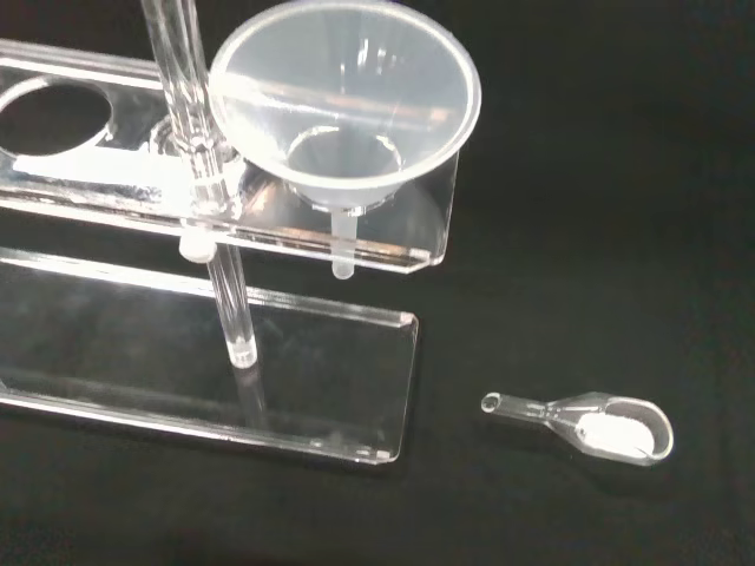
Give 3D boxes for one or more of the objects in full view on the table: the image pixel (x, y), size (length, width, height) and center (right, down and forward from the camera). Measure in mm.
clear glass weighing scoop: [632, 430], [103, 31, 25], [113, 78, 406] mm

